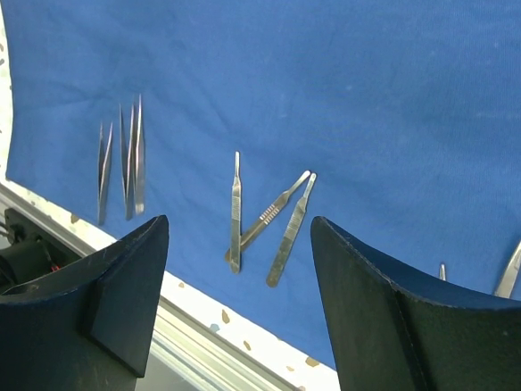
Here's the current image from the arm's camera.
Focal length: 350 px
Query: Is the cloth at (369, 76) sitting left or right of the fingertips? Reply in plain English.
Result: The cloth at (369, 76) lies to the gripper's right.
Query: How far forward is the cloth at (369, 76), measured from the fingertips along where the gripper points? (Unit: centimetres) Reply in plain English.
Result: Projected onto the approach axis, the distance from the fingertips to the cloth at (369, 76) comes to 12.4 cm.
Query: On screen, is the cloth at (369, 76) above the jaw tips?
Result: Yes.
